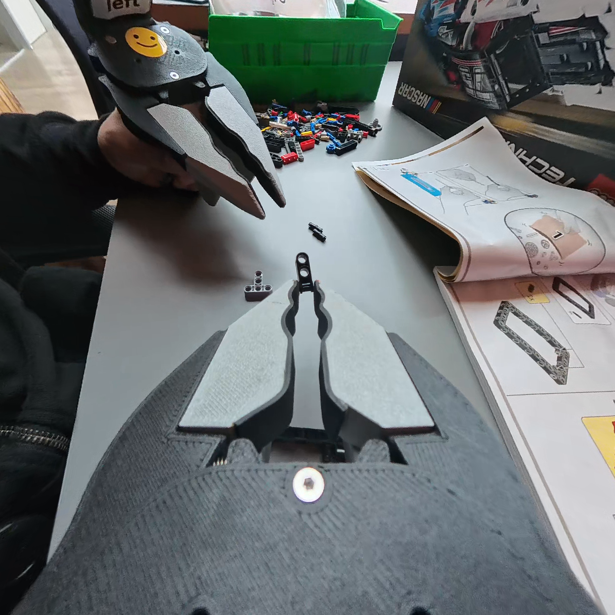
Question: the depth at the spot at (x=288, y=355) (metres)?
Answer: About 0.085 meters

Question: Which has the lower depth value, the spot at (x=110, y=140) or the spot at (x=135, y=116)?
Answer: The spot at (x=135, y=116)

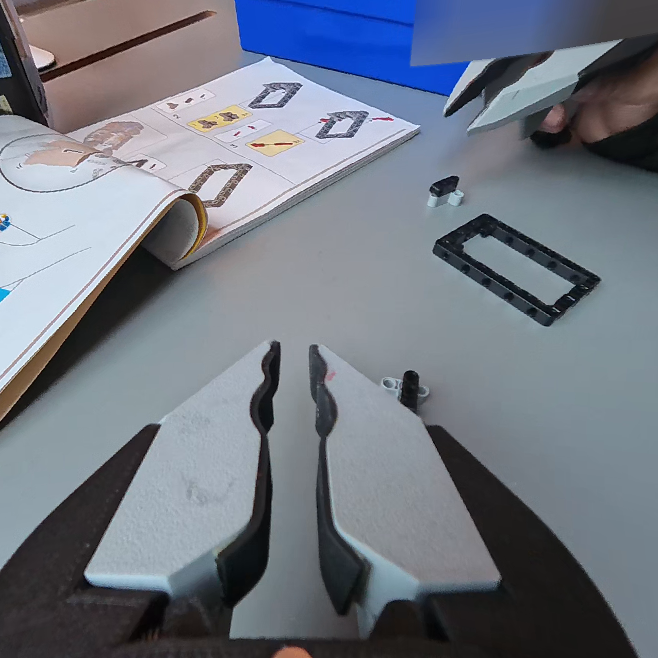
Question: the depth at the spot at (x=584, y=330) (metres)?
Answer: About 0.256 meters

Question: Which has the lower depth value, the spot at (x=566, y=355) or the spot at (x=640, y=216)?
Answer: The spot at (x=566, y=355)

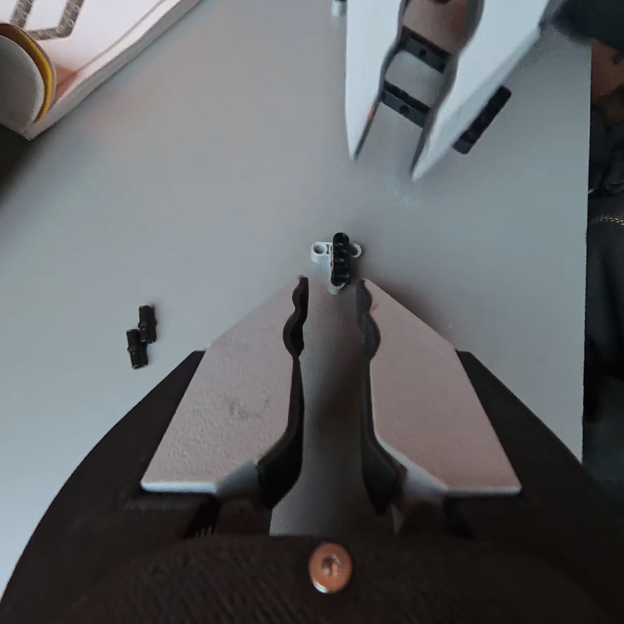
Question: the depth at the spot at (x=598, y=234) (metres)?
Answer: About 0.188 meters

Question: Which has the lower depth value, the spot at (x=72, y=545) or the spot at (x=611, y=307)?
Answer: The spot at (x=72, y=545)

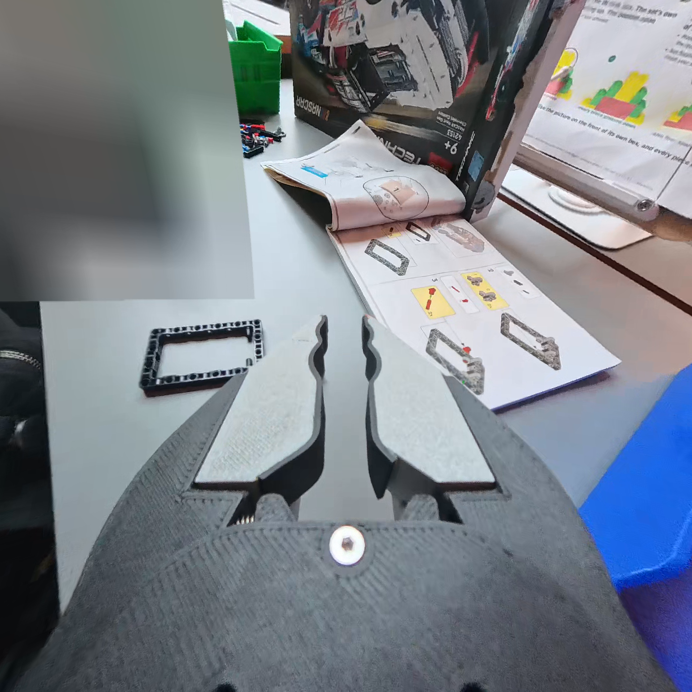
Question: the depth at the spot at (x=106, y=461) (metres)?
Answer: About 0.184 meters

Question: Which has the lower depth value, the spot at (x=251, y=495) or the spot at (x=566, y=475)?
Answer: The spot at (x=251, y=495)

